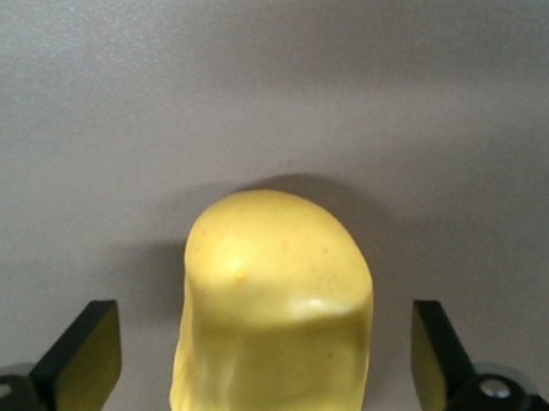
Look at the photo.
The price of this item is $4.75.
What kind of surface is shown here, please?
A plain, smooth grey surface
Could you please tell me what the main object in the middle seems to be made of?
It has a smooth, glossy outside that could be the skin of a fruit or vegetable, or plastic, but I can't be sure which.
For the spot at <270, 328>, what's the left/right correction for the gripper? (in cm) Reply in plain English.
For the spot at <270, 328>: 0.3 centimeters right.
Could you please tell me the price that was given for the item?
$4.75
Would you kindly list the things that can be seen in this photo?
There is a glossy, rounded yellow object and two dark gripper fingers, all against a plain grey background.
